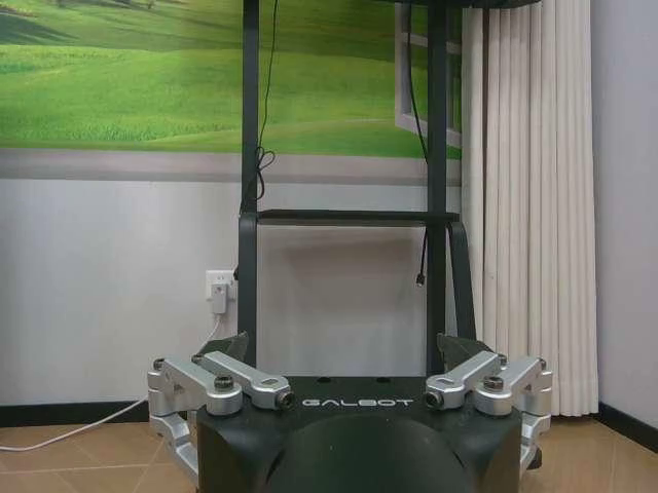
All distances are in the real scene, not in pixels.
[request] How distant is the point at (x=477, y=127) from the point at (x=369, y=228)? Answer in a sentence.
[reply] In the real scene, the point at (x=369, y=228) and the point at (x=477, y=127) are separated by 41.0cm, point to point.
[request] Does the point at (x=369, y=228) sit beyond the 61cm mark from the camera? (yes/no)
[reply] yes
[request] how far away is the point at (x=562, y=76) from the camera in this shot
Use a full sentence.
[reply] The distance from the camera to the point at (x=562, y=76) comes out to 112.0cm.
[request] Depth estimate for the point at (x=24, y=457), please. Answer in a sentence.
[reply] In this image, the depth of the point at (x=24, y=457) is roughly 94.4cm.
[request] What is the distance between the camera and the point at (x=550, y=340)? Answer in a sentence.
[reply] The distance between the lens and the point at (x=550, y=340) is 111.7cm.
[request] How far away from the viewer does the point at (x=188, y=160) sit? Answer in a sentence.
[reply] The distance from the camera to the point at (x=188, y=160) is 114.0cm.
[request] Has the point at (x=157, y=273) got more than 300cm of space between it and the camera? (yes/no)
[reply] no
